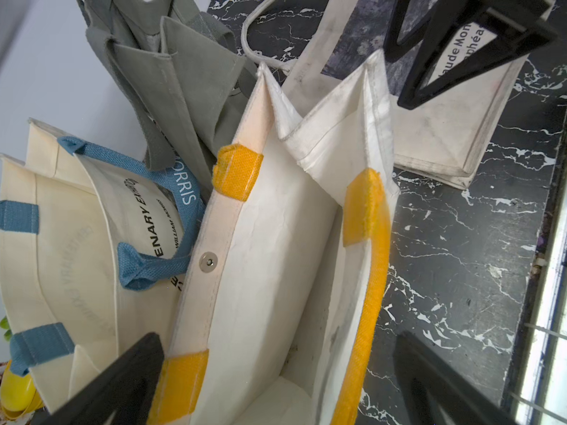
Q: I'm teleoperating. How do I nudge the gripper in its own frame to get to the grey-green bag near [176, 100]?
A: 88 millimetres to the left, 73 millimetres up and 160 millimetres forward
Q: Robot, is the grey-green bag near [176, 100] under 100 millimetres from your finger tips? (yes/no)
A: no
